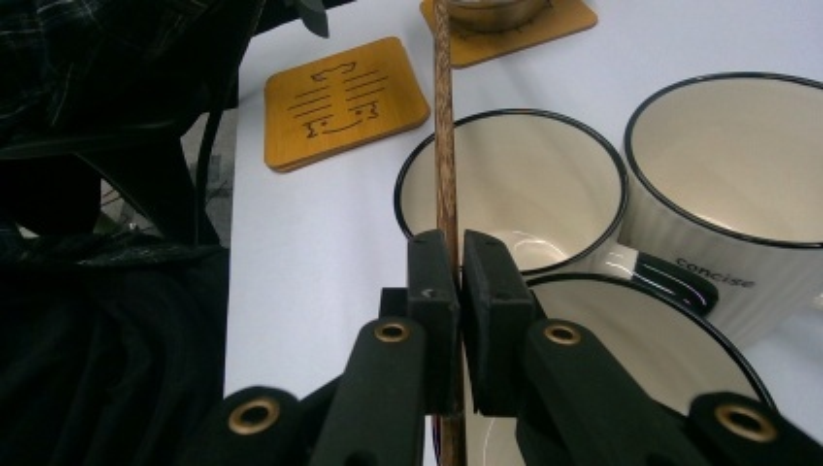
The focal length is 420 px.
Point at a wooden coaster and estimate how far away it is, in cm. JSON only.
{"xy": [344, 101], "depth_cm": 37.2}
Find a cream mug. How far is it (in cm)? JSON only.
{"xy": [724, 133], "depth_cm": 18.5}
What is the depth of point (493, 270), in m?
0.08
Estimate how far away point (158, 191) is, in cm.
47.2
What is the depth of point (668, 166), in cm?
20.1
